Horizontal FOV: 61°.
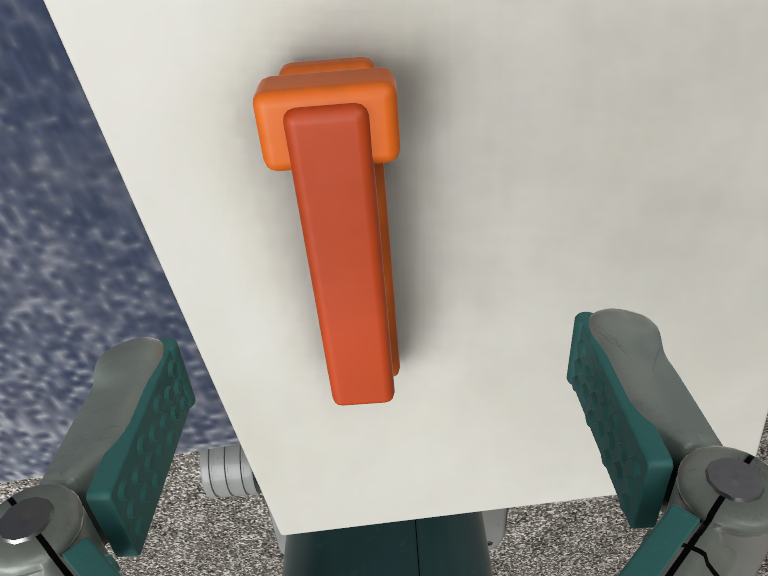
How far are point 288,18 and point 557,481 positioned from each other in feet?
0.60

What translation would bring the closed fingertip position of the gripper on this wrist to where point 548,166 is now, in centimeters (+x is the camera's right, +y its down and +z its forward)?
(4.3, -4.3, 4.4)

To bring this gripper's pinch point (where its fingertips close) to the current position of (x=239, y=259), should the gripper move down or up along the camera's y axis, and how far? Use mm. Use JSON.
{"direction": "up", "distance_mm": 20}

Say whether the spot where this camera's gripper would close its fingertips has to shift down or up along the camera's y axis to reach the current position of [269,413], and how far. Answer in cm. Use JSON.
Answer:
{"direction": "down", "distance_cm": 2.9}

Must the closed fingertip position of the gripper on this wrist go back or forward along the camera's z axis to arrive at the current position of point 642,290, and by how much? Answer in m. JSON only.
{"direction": "forward", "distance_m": 0.068}

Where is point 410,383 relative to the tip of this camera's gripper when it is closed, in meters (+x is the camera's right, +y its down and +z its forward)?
(0.010, 0.018, 0.087)

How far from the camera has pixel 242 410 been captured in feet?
0.70

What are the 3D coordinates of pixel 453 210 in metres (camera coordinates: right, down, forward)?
(0.018, -0.020, 0.170)

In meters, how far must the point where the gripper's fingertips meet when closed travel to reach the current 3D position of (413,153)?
0.06

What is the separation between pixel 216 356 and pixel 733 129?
0.508 feet

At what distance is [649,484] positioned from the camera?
89 mm

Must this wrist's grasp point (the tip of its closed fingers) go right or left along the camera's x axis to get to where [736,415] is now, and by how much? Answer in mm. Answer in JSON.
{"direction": "right", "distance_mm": 121}

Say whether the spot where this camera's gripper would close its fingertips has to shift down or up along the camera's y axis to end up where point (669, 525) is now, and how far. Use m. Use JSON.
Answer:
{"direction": "down", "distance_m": 0.017}

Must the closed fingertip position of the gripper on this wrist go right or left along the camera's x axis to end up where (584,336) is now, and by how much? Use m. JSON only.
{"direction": "right", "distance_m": 0.035}

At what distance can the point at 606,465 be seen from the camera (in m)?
0.10

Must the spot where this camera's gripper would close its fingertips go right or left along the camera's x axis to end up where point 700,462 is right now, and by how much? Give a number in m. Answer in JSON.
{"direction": "right", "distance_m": 0.043}

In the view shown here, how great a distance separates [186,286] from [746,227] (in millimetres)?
155

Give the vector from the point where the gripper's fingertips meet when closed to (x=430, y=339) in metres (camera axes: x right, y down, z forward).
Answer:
(0.015, 0.004, 0.077)

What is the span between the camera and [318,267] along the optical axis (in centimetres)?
15.4

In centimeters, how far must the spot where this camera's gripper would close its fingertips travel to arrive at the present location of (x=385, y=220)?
5.3
